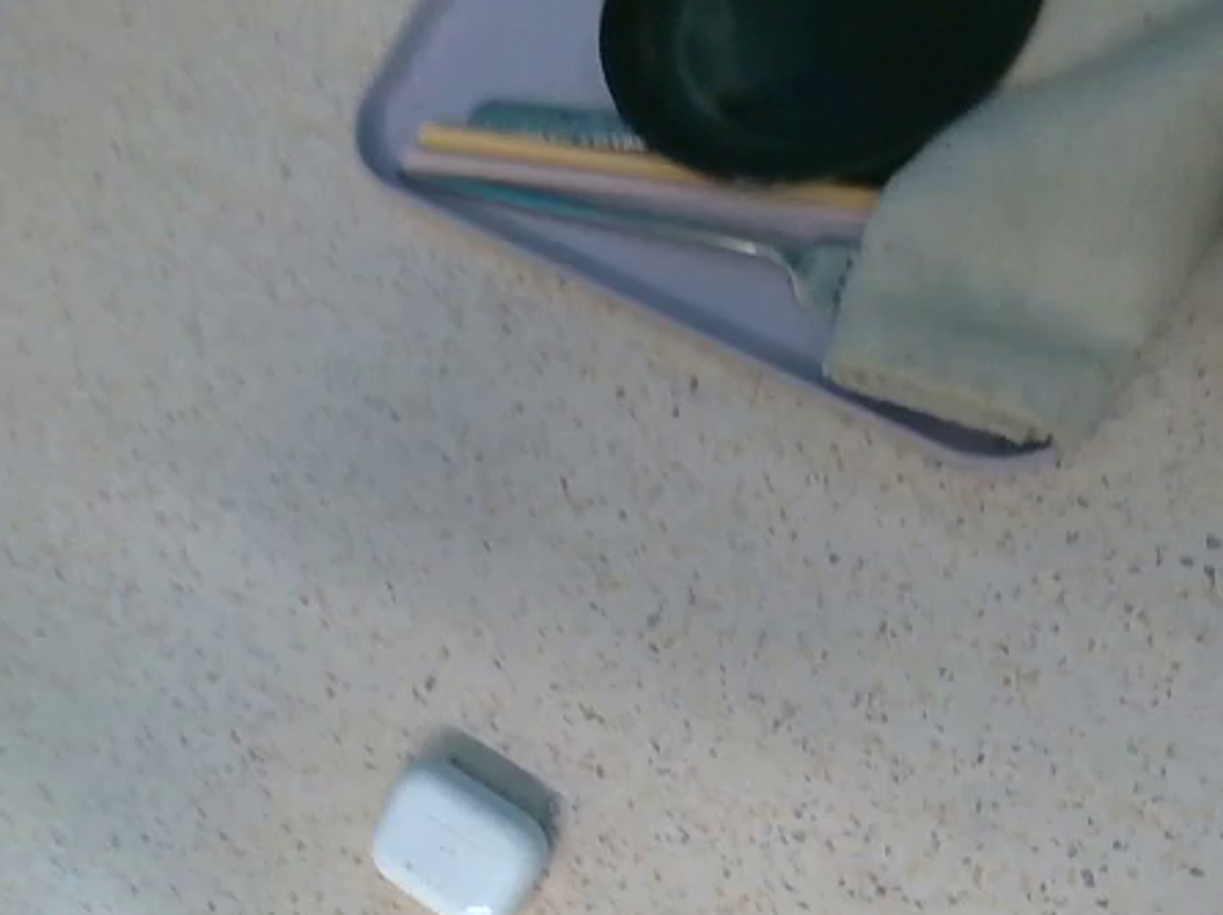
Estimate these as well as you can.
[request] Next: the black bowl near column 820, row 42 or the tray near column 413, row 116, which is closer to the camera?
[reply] It's the black bowl.
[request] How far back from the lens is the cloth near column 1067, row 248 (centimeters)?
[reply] 30.8cm, roughly.
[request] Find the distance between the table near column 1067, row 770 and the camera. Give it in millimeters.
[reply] Maybe 318mm.
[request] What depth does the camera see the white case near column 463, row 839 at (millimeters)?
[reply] 353mm, roughly.
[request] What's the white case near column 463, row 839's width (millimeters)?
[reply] The white case near column 463, row 839: about 57mm.
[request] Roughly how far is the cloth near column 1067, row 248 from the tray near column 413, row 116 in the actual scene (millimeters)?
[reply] ~258mm
